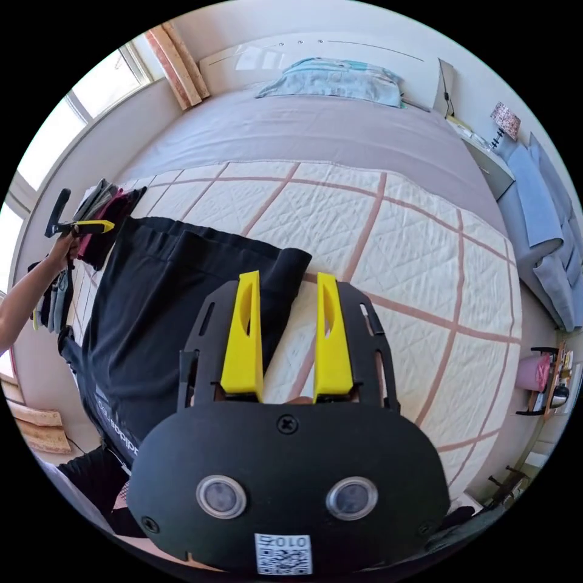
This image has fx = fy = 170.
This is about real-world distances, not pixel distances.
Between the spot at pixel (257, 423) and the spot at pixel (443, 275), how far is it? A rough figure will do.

29 centimeters

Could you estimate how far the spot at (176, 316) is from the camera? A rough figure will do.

23 centimeters

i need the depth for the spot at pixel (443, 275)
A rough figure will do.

20 centimeters

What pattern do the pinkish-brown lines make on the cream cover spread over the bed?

A grid of large squares

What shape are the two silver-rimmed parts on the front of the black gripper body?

Round

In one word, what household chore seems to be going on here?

Folding

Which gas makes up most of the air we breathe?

Nitrogen

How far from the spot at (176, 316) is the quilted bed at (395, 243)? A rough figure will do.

35 centimeters

